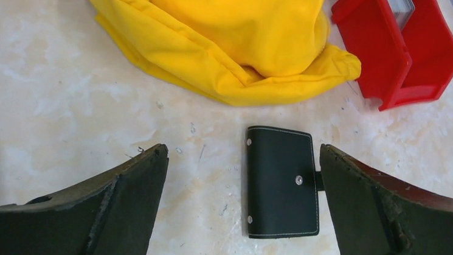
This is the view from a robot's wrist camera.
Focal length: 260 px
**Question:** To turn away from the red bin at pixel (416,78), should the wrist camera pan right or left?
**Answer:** Left

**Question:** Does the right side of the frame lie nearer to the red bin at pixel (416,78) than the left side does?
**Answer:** Yes

